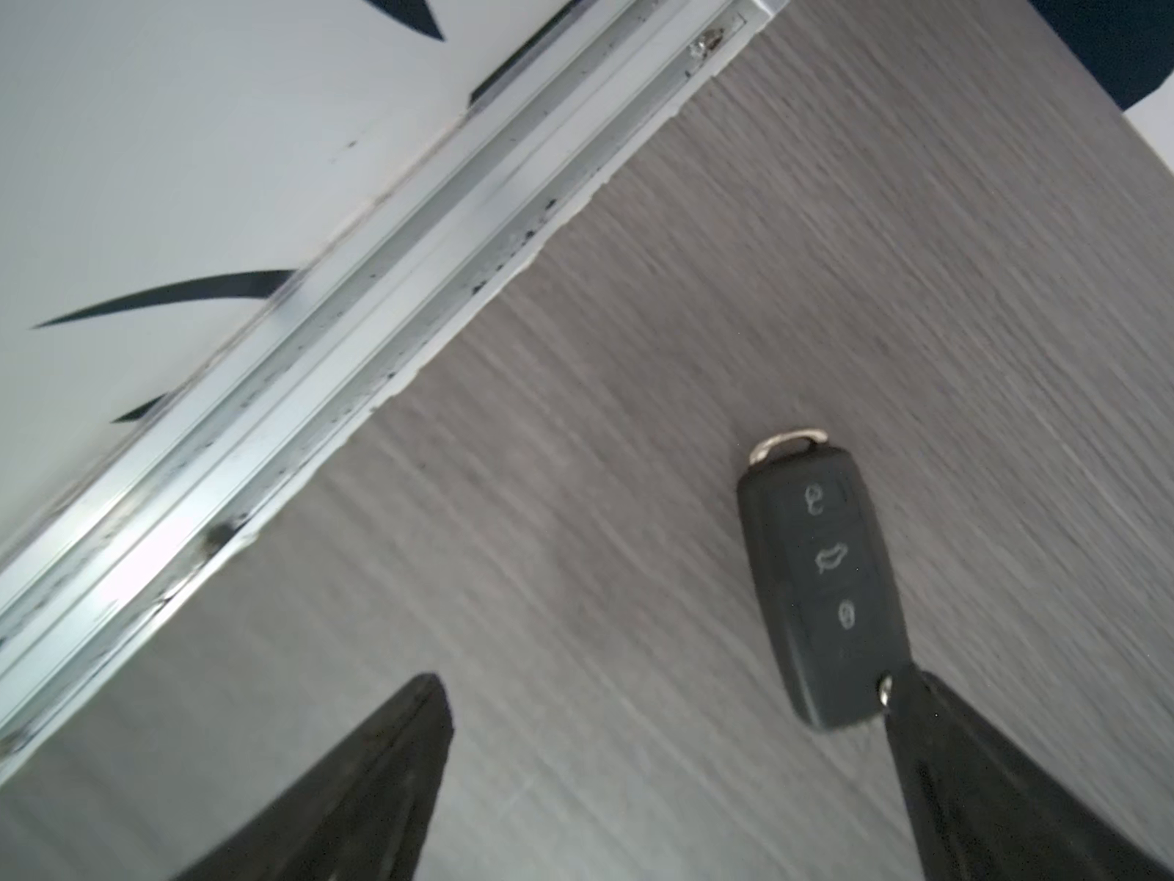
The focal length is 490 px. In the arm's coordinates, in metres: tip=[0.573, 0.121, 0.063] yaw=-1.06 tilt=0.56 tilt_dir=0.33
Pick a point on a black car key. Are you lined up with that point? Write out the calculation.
Black car key: at (822, 588)
Going straight down, the gripper lands at: (644, 631)
Error right in the picture ~ 0.042 m
Error up in the picture ~ 0.014 m
Picture right, in the arm's axes = (cos(yaw), sin(yaw)) = (cos(-1.06), sin(-1.06)) = (0.489, -0.872)
Picture up, in the arm's axes = (-sin(yaw), cos(yaw)) = (0.872, 0.489)
Move = error right * picture right + error up * picture up = 0.042 * (0.489, -0.872) + 0.014 * (0.872, 0.489) = (0.033, -0.030) m
New position = tip + move = (0.573, 0.121) + (0.033, -0.030) = (0.606, 0.091) m
Length of the move = sqrt(0.033**2 + (-0.030)**2) = 0.045 m
Lined up (within 0.02 m)? 0.045 >= 0.02, so no
